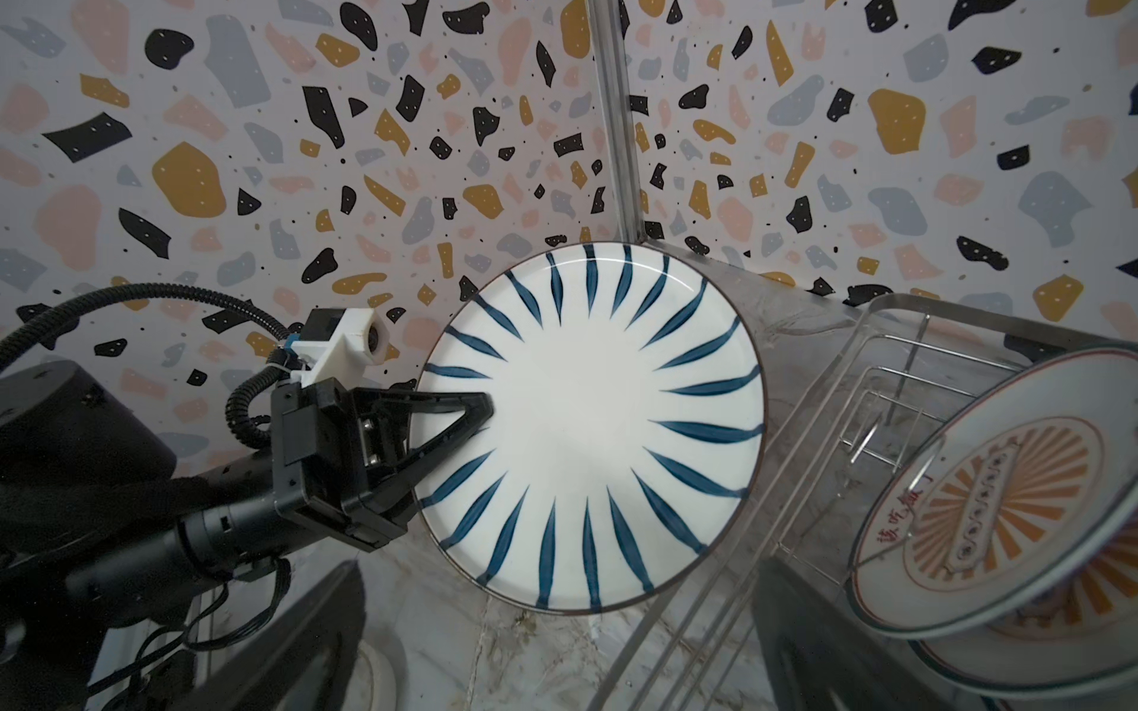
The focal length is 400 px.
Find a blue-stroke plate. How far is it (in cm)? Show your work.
Pixel: (582, 502)
Edge pixels: (586, 612), (595, 243)
Apparent span = sqrt((595 - 586)^2 + (612 - 243)^2) = 369 px
Physical span ≈ 20.0 cm
Distance = focal length * physical span / apparent span = 400 * 20.0 / 369 = 21.7 cm
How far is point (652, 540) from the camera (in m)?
0.186
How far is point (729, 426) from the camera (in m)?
0.196
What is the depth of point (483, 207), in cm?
58.9
